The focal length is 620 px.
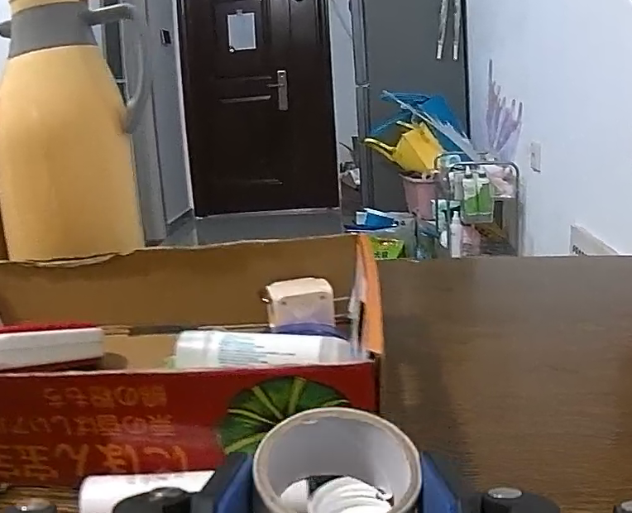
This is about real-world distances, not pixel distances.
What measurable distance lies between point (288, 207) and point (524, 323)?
4.41m

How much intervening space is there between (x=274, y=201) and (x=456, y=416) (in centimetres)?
454.0

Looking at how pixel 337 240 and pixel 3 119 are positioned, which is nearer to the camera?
pixel 337 240

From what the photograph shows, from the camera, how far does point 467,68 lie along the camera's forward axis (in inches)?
113.45

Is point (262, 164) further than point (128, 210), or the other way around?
point (262, 164)

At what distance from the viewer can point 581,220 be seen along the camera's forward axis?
1428 mm

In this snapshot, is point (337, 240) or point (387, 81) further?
point (387, 81)

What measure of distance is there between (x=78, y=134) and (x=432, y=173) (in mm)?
2029

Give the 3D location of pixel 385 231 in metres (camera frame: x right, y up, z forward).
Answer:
(0.319, 0.118, 2.850)

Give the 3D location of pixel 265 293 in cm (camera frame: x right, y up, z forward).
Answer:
(-3.8, -2.8, 46.5)

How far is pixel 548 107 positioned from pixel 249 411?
1.66 metres

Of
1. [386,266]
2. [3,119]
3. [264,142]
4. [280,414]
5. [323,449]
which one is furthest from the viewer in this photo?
[264,142]

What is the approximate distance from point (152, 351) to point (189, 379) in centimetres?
21.2

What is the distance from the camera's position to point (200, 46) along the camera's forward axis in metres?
4.58

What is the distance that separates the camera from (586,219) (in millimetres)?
1383

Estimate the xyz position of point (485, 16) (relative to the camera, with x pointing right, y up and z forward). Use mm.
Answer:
(692, 1014, 2375)

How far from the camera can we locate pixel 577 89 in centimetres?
139.9

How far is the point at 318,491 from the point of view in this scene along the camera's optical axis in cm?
14.2

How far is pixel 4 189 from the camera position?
1.735ft

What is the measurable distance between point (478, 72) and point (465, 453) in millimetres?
2576

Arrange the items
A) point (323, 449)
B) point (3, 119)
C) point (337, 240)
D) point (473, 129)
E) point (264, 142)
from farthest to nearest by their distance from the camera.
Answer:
point (264, 142)
point (473, 129)
point (3, 119)
point (337, 240)
point (323, 449)

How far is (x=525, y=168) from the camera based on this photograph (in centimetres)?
191.3

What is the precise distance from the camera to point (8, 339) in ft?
1.06
